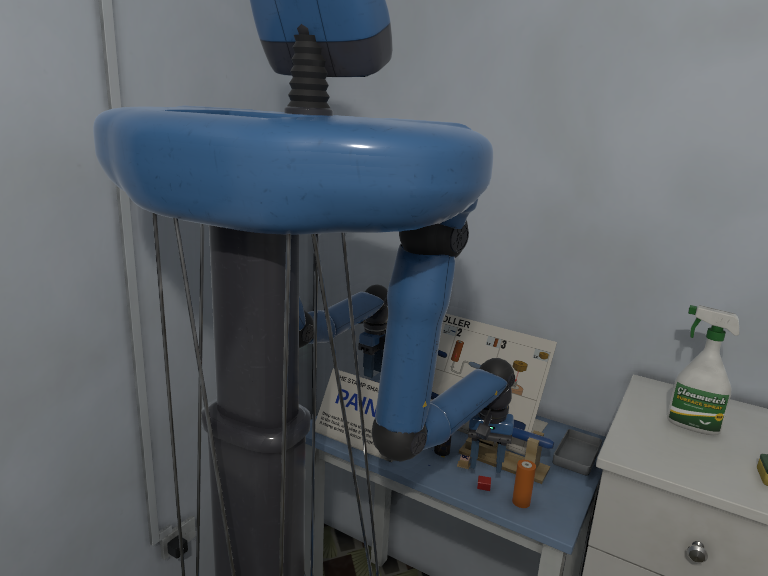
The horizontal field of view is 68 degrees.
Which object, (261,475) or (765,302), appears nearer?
(261,475)

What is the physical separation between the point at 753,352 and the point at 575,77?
77.5cm

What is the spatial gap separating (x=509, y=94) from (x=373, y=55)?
70.3 cm

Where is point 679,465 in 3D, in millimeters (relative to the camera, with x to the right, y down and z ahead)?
(571, 343, 1098)

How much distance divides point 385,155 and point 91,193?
0.84m

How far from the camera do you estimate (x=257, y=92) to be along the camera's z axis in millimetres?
1570

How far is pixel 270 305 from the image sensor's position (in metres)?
0.84

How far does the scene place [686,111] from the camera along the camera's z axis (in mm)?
1280

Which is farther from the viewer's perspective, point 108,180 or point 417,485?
point 417,485

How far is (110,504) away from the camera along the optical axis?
4.670ft

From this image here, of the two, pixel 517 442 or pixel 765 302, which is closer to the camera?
pixel 765 302

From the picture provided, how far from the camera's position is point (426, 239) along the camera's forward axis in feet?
2.92

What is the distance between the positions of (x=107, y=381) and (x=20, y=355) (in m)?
0.22

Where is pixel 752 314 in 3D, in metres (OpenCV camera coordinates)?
(0.849, 0.061, 1.309)

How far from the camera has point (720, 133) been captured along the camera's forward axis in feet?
4.12

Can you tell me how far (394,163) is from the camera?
2.182ft

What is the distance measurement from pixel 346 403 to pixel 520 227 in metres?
0.66

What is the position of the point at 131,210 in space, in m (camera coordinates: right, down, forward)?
(-0.581, -0.178, 1.308)

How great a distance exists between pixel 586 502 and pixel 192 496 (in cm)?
109.9

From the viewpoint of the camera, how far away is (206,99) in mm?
1427

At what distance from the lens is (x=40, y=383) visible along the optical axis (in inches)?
47.42

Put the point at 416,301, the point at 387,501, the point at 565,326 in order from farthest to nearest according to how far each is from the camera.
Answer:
the point at 387,501 > the point at 565,326 > the point at 416,301

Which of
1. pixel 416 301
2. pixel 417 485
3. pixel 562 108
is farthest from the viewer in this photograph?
pixel 562 108
